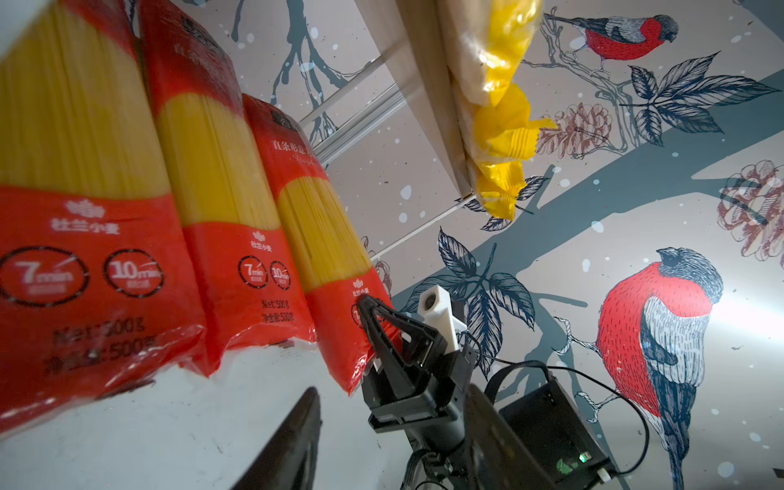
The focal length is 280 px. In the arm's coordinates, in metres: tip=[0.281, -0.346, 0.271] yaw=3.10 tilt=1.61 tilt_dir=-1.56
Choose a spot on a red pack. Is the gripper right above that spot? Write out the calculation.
Red pack: pixel (290, 160)
Spot straight below the gripper: (230, 481)
Error right in the picture ≈ -0.089 m (measured in the arm's xy plane; from this camera angle, the point appears right of the landing spot)
Error up in the picture ≈ 0.203 m
Picture right, in the arm's axes = (cos(yaw), sin(yaw)) = (cos(3.10), sin(3.10)) = (-0.999, 0.042)
Picture up, in the arm's axes = (-sin(yaw), cos(yaw)) = (-0.042, -0.999)
Move = error right × picture right + error up × picture up = -0.089 × (-0.999, 0.042) + 0.203 × (-0.042, -0.999) = (0.080, -0.207) m
New position = tip + move = (0.281, -0.346) + (0.080, -0.207) = (0.361, -0.553) m
Length of the move = √(0.080² + (-0.207)²) = 0.222 m
Lined up (within 0.02 m)? 0.222 ≥ 0.02, so no
